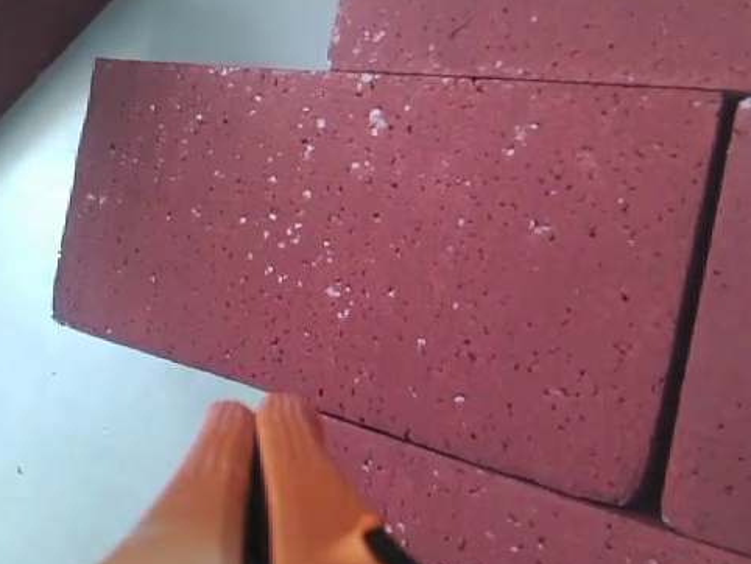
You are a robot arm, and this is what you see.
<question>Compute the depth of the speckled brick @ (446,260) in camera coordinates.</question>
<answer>24.5 cm</answer>
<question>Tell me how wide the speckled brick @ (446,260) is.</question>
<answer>11.5 cm</answer>
